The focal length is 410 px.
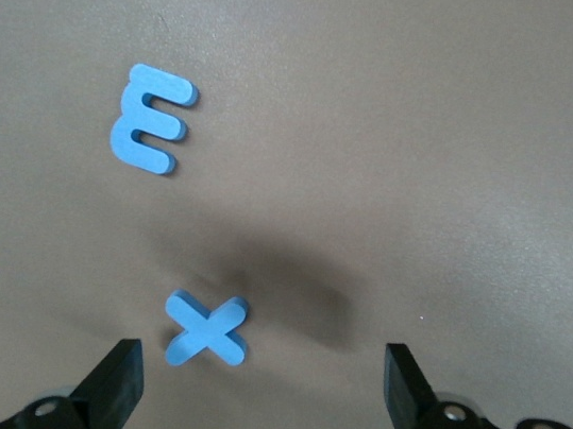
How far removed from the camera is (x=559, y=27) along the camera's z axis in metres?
0.150

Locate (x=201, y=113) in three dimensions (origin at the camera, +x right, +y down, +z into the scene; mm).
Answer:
(-33, -39, 158)

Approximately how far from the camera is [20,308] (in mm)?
171

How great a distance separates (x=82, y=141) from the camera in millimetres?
160

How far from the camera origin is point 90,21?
0.153 m

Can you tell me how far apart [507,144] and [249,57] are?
10.4 centimetres

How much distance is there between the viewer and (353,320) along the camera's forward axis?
169 millimetres

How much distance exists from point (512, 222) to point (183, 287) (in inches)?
5.29

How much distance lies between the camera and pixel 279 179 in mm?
161

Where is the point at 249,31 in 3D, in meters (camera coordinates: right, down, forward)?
(-0.014, -0.069, 0.152)

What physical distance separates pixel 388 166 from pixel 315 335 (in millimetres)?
75

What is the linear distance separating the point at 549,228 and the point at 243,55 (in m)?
0.137

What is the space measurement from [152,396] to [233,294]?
58 mm

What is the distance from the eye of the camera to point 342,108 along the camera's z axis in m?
0.156

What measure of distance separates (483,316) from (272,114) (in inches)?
4.64

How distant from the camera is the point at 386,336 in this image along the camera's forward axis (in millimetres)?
170

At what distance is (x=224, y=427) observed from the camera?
178 millimetres

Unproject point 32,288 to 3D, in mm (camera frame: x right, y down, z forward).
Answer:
(-105, 30, 170)

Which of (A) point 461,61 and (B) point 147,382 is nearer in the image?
(A) point 461,61

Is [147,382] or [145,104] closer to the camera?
[145,104]
